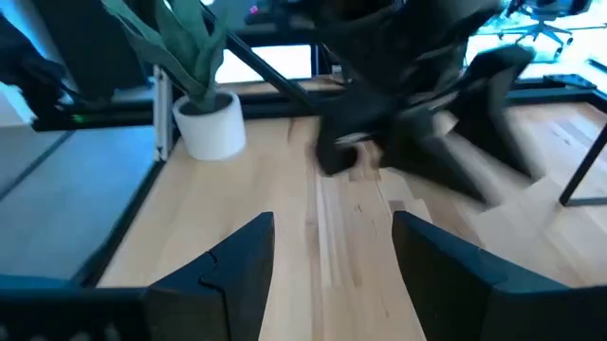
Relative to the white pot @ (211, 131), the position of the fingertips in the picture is lower.
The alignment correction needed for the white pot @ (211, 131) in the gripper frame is 0.153 m left and 0.046 m down.
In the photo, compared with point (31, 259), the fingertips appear higher.
